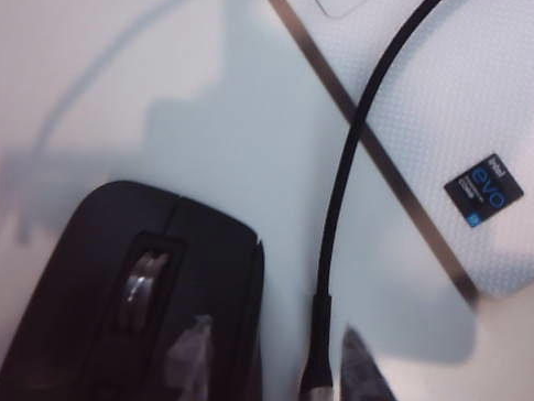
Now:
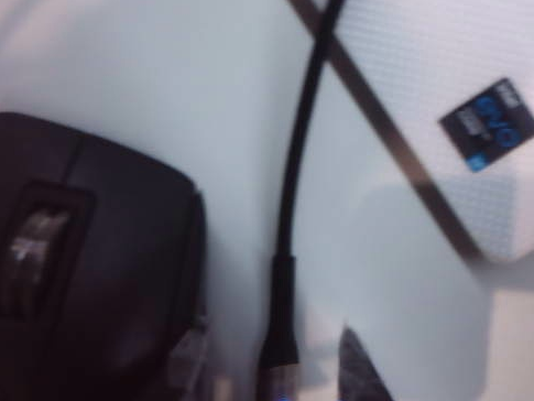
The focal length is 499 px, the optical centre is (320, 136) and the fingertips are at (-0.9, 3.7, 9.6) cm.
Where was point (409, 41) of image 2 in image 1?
[421, 126]
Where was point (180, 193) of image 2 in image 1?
[247, 243]
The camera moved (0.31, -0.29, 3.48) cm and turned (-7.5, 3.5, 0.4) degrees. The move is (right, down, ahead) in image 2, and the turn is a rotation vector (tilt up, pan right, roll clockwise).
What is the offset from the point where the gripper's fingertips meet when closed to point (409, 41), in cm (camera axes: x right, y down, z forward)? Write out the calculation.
In image 1: (421, 126)
Lens distortion: too large to triangulate
Depth by eye ≈ 11.0 cm
Right of the camera = (x - centre x) × depth / focal length = (409 - 320) × 11.0 / 499 = 2.0 cm
Down from the camera = (y - centre y) × depth / focal length = (41 - 136) × 11.0 / 499 = -2.1 cm
Offset = (right, down, depth) - fingertips = (2.0, -2.1, 11.0) - (-0.9, 3.7, 9.6) = (2.9, -5.8, 1.4) cm
Between the fingers? no
